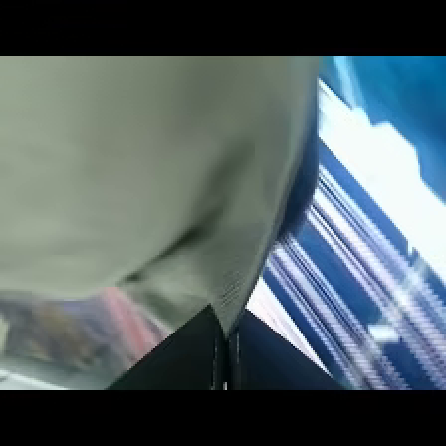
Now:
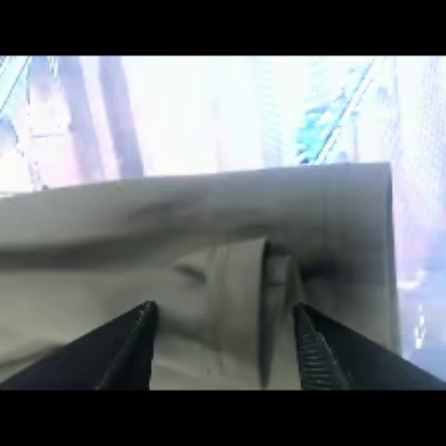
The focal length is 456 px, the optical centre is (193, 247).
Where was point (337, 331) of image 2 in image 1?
on the gripper
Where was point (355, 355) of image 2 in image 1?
on the gripper
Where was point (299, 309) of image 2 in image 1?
moved
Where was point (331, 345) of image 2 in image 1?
on the gripper
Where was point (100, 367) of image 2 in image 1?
on the gripper
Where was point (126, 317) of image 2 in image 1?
on the gripper
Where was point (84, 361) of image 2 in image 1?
on the gripper
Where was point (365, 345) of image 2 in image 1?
on the gripper
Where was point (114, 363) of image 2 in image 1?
on the gripper
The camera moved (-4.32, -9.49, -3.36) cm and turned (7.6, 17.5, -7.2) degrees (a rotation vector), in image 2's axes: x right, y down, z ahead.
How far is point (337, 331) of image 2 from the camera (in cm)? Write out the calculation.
In image 1: it moves with the camera, so can't triangulate
Depth by eye ~ 13.8 cm
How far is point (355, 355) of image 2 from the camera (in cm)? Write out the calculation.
In image 1: it moves with the camera, so can't triangulate
Depth by eye ~ 12.0 cm
